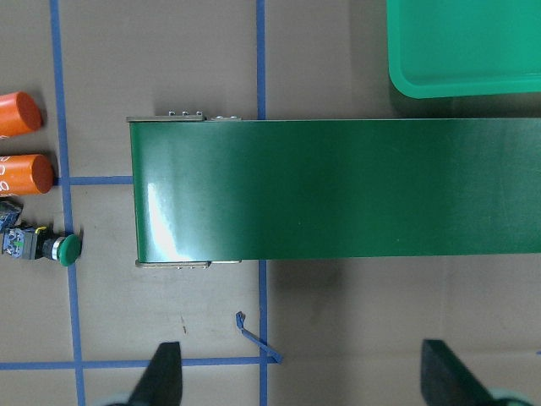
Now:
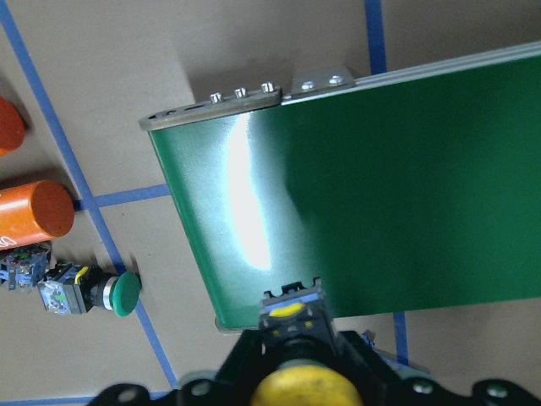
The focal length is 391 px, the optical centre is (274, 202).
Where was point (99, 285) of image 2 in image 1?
[51, 239]
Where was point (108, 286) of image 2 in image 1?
[58, 242]
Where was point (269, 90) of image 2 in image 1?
[200, 114]
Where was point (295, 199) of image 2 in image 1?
[203, 175]
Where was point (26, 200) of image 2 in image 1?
[29, 162]
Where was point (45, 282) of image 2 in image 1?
[11, 230]
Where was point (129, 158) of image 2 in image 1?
[104, 155]
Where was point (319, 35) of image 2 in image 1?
[232, 106]
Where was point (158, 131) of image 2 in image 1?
[135, 123]
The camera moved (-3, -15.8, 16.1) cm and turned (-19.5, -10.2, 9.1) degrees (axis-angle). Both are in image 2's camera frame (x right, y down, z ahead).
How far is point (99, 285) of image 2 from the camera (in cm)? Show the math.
Match in image 1: (51, 239)
Lens distortion: small
Without the rotation = (51, 239) rotated by (19.5, 10.2, -9.1) degrees = (131, 134)
Disparity in y = 134 - 285 = -151 px
Pixels from centre = 134 - 202 = -68 px
Depth = (focal length × move down - pixels from centre × move ahead) / disparity = (391 × (-15.8) - (-68) × 16.1) / (-151) = (-6177.8 - (-1094.8)) / (-151) = -5083 / (-151) = 33.7 cm
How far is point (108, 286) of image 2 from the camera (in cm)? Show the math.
Match in image 1: (58, 242)
Lens distortion: small
Without the rotation = (58, 242) rotated by (19.5, 10.2, -9.1) degrees = (138, 136)
Disparity in y = 136 - 286 = -150 px
Pixels from centre = 136 - 202 = -66 px
Depth = (focal length × move down - pixels from centre × move ahead) / disparity = (391 × (-15.8) - (-66) × 16.1) / (-150) = (-6177.8 - (-1062.6)) / (-150) = -5115.2 / (-150) = 34.1 cm
